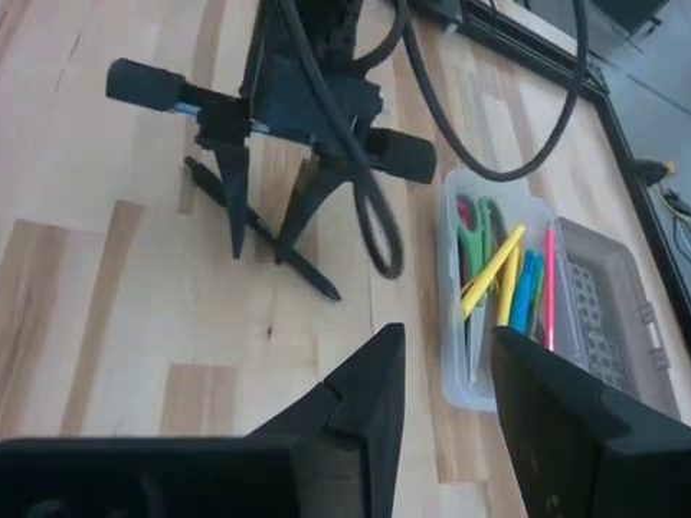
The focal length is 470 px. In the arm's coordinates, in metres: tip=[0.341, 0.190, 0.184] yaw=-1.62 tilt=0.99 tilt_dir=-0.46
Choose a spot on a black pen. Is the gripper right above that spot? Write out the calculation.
Black pen: at (208, 182)
Where the gripper would land: (234, 447)
Gap right in the image: about -0.049 m
Gap up in the image: about 0.172 m
Image right, in the arm's axes = (cos(yaw), sin(yaw)) = (cos(-1.62), sin(-1.62)) = (-0.049, -0.999)
Image up, in the arm's axes = (-sin(yaw), cos(yaw)) = (0.999, -0.049)
Move = gap right * image right + gap up * image up = -0.049 * (-0.049, -0.999) + 0.172 * (0.999, -0.049) = (0.174, 0.041) m
New position = tip + move = (0.341, 0.190) + (0.174, 0.041) = (0.515, 0.231) m
Length of the move = sqrt(0.174^2 + 0.041^2) = 0.179 m
Lined up (within 0.02 m)? 0.179 >= 0.02, so no
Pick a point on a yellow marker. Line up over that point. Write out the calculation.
Yellow marker: at (482, 281)
Where the gripper would land: (234, 447)
Gap right in the image: about 0.169 m
Gap up in the image: about 0.138 m
Image right, in the arm's axes = (cos(yaw), sin(yaw)) = (cos(-1.62), sin(-1.62)) = (-0.049, -0.999)
Image up, in the arm's axes = (-sin(yaw), cos(yaw)) = (0.999, -0.049)
Move = gap right * image right + gap up * image up = 0.169 * (-0.049, -0.999) + 0.138 * (0.999, -0.049) = (0.130, -0.176) m
New position = tip + move = (0.341, 0.190) + (0.130, -0.176) = (0.471, 0.014) m
Length of the move = sqrt(0.130^2 + (-0.176)^2) = 0.219 m
Lined up to begin with (within 0.02 m)? 0.219 >= 0.02, so no
